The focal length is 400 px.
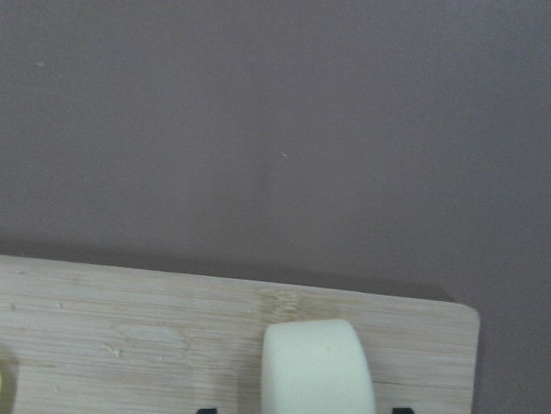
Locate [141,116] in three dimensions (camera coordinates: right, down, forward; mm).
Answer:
(-61, -42, 182)

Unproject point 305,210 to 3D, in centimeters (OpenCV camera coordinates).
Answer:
(1.4, 0.0, 18.5)

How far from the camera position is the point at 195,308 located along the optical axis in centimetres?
16.5

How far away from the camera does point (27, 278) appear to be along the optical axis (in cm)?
16.1

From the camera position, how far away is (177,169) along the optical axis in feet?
0.597

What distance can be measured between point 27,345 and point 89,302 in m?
0.030

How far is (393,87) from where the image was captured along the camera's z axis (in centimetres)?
19.1

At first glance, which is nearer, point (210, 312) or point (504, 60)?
point (210, 312)

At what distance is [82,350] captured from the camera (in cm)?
16.1

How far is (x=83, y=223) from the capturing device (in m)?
0.178

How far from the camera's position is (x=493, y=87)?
0.195 m

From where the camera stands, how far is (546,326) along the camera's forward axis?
0.630ft

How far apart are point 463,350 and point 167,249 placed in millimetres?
137

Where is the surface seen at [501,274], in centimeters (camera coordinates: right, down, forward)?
(10.8, 3.1, 19.1)

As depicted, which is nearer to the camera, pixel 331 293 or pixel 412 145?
pixel 331 293

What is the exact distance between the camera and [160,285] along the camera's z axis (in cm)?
16.5

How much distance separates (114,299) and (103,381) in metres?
0.033

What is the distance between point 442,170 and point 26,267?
0.616 feet

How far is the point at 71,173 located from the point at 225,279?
8.4 cm

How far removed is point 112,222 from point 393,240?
129 millimetres

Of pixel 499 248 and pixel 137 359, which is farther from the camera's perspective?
pixel 499 248
